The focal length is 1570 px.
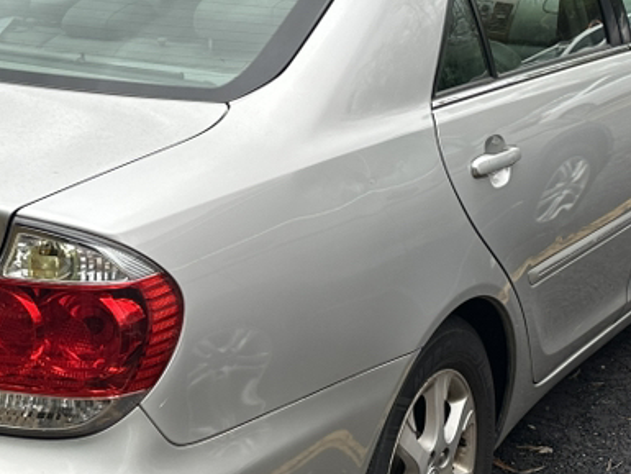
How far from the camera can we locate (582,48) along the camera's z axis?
391cm

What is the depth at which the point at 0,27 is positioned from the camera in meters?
3.13

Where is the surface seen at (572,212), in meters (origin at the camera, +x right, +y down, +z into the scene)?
(0.59, -0.06, 3.69)

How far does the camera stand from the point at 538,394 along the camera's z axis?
3.79 metres

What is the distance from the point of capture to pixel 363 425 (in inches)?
112

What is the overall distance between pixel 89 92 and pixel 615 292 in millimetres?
1812

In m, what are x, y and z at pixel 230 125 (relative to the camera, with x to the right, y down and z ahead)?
(-0.15, -0.19, 2.70)

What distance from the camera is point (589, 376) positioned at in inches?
190

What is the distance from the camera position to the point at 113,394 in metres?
2.35

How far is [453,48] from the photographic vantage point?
331cm

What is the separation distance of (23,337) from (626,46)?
2271 millimetres

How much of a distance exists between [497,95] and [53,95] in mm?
1056

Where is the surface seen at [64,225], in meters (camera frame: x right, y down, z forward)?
(-0.37, -0.02, 2.31)

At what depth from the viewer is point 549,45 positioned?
3775 millimetres

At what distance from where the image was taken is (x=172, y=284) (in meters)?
2.38
